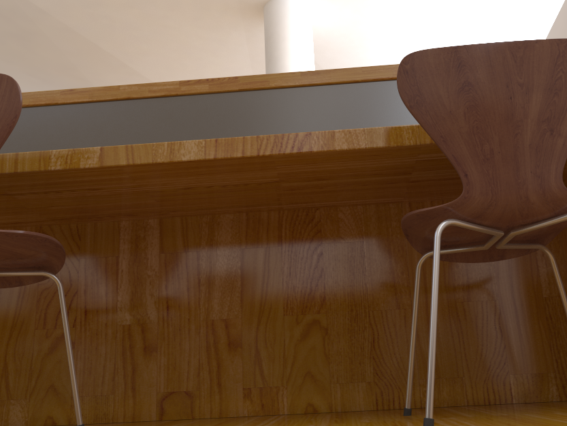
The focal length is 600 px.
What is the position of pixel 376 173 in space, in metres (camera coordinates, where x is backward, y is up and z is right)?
(-1.46, 0.10, 0.23)

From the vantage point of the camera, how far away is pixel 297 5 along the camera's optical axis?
17.0 feet

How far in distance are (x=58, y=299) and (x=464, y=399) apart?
1152 mm

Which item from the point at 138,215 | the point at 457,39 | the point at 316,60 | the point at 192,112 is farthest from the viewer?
the point at 316,60

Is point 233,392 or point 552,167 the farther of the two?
point 233,392

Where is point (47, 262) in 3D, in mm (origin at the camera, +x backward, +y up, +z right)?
(-1376, -110, -528)

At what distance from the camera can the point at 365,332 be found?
64.5 inches

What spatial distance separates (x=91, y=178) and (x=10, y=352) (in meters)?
0.64

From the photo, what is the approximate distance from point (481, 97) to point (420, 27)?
4668mm

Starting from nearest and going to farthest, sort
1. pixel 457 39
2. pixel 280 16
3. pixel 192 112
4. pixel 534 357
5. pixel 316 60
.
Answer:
1. pixel 534 357
2. pixel 192 112
3. pixel 280 16
4. pixel 457 39
5. pixel 316 60

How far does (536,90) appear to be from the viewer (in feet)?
3.64

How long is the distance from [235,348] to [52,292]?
21.9 inches

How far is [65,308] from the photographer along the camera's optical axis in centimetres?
139

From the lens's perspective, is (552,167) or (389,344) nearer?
(552,167)

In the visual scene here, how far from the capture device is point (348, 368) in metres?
1.62

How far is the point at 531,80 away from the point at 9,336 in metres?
1.51

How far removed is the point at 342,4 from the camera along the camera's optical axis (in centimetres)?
522

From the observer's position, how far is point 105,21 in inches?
231

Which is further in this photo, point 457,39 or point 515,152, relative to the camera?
point 457,39

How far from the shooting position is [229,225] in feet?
5.76

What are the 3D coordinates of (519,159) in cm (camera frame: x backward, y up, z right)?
(-110, 10, 44)

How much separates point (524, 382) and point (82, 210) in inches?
49.7

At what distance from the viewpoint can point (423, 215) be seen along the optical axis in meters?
1.16
